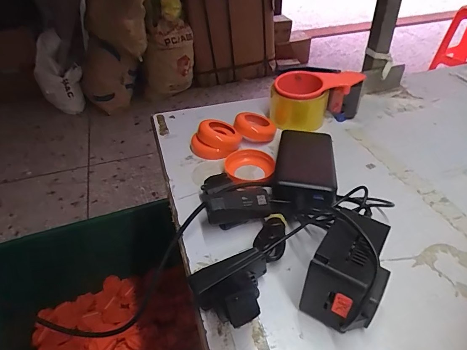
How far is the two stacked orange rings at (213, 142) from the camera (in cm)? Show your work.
Opposite edges: (190, 140), (242, 140)
Real size ≈ 7.6 cm
Size in the image = 242 − 190 = 52 px
Focal length ≈ 330 px
Distance = focal length × real size / size in the image = 330 × 7.6 / 52 = 48.2 cm
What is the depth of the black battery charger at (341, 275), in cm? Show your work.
Opposite edges: (371, 218), (327, 326)
Real size ≈ 9.8 cm
Size in the image = √((371 − 327)² + (326 − 218)²) = 117 px
Distance = focal length × real size / size in the image = 330 × 9.8 / 117 = 27.6 cm
